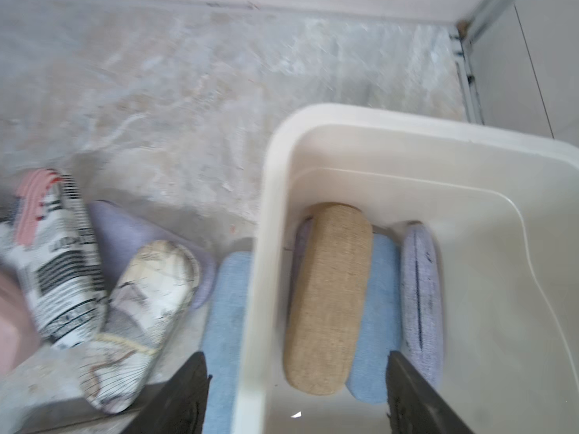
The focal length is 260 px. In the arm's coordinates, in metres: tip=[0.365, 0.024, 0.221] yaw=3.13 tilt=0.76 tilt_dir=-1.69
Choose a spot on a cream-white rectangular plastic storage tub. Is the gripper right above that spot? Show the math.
Cream-white rectangular plastic storage tub: pixel (254, 309)
Spot straight below the gripper: (274, 318)
Error right in the image: about -0.017 m
Error up in the image: about 0.016 m
Image right, in the arm's axes = (cos(yaw), sin(yaw)) = (cos(3.13), sin(3.13)) = (-1.000, 0.012)
Image up, in the arm's axes = (-sin(yaw), cos(yaw)) = (-0.012, -1.000)
Move = error right * image right + error up * image up = -0.017 * (-1.000, 0.012) + 0.016 * (-0.012, -1.000) = (0.017, -0.016) m
Target = tip + move = (0.365, 0.024) + (0.017, -0.016) = (0.382, 0.008) m
Length of the move = sqrt(0.017^2 + (-0.016)^2) = 0.023 m
Lined up (within 0.02 m)? 0.023 >= 0.02, so no
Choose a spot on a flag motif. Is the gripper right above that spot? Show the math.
Flag motif: pixel (54, 256)
Spot straight below the gripper: (274, 318)
Error right in the image: about -0.193 m
Error up in the image: about 0.051 m
Image right, in the arm's axes = (cos(yaw), sin(yaw)) = (cos(3.13), sin(3.13)) = (-1.000, 0.012)
Image up, in the arm's axes = (-sin(yaw), cos(yaw)) = (-0.012, -1.000)
Move = error right * image right + error up * image up = -0.193 * (-1.000, 0.012) + 0.051 * (-0.012, -1.000) = (0.192, -0.053) m
Target = tip + move = (0.365, 0.024) + (0.192, -0.053) = (0.557, -0.029) m
Length of the move = sqrt(0.192^2 + (-0.053)^2) = 0.199 m
Lined up (within 0.02 m)? 0.199 >= 0.02, so no
